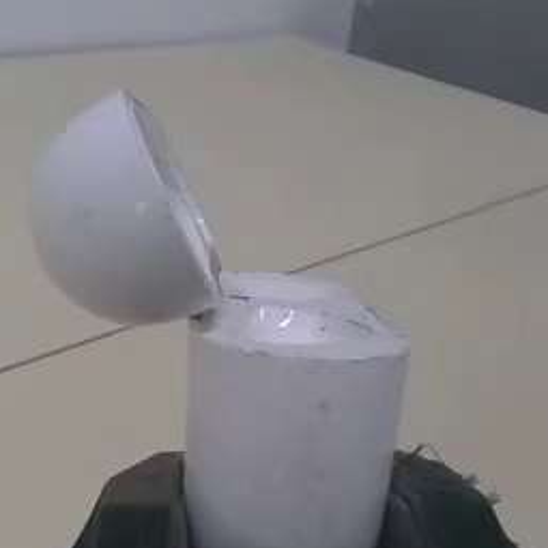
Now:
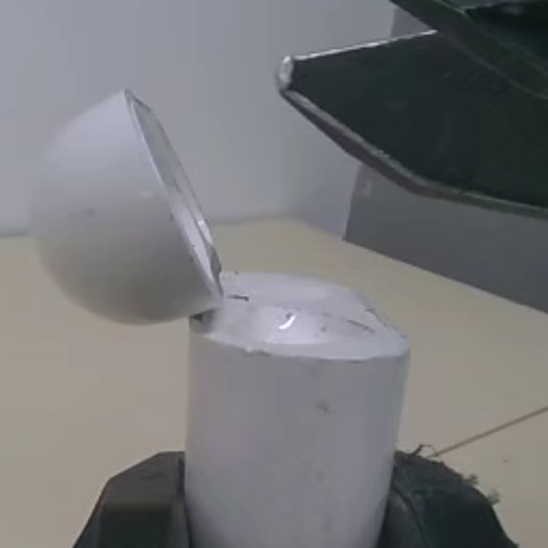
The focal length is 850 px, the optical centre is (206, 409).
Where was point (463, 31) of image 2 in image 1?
moved
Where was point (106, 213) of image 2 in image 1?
moved
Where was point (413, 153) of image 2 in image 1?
moved
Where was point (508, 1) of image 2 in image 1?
moved
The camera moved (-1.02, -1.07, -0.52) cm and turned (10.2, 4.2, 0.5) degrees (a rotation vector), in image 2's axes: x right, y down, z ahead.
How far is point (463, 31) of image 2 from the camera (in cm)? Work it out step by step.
Same point in image 1: it moved, so can't triangulate
Depth ≈ 8.2 cm
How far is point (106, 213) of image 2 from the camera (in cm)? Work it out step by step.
Same point in image 1: it moved, so can't triangulate
Depth ≈ 7.5 cm
